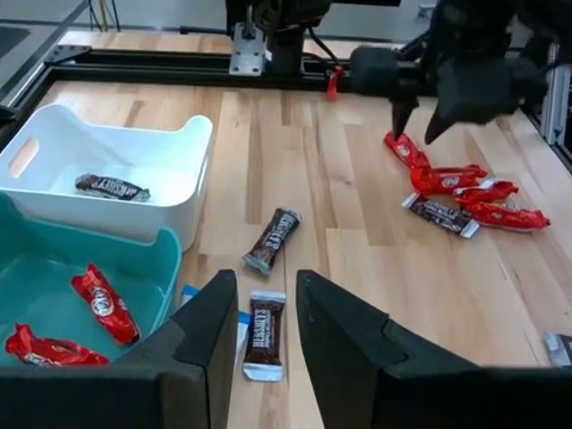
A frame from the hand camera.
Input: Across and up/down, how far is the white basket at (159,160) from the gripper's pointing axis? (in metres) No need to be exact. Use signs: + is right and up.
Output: (-0.10, -0.04)
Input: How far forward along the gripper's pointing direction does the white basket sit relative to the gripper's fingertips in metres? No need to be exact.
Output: 0.35
